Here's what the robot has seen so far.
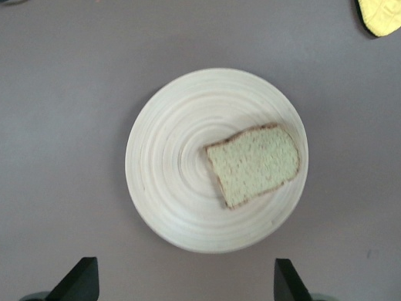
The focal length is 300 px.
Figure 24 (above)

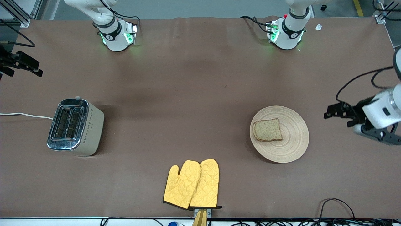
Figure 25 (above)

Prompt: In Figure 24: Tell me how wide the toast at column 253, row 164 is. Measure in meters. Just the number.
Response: 0.141

